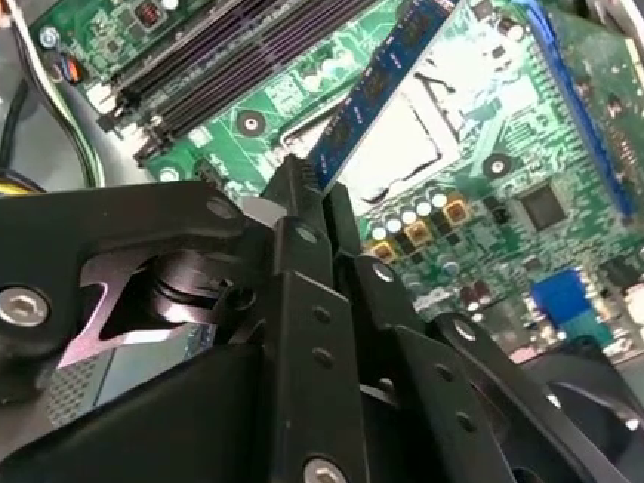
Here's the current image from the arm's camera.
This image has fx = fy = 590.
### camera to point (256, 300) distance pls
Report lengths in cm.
10.5 cm

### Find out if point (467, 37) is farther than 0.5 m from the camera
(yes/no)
No

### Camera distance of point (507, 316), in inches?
11.7 in

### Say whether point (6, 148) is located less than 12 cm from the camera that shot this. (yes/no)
No

